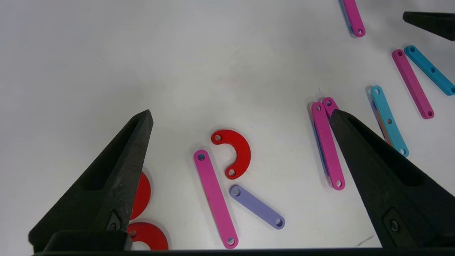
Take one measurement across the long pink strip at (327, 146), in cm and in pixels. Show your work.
Physical span ≈ 13.0 cm
Opposite edges: (316, 102), (339, 190)
Apparent span = sqrt((339 - 316)^2 + (190 - 102)^2) = 91 px
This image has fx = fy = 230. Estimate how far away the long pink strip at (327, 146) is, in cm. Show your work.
Depth = focal length * physical span / apparent span = 230 * 13.0 / 91 = 32.9 cm
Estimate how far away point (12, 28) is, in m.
0.297
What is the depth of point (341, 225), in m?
0.326
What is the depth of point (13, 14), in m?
0.301
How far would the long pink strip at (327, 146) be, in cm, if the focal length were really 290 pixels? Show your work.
Depth = focal length * physical span / apparent span = 290 * 13.0 / 91 = 41.4 cm
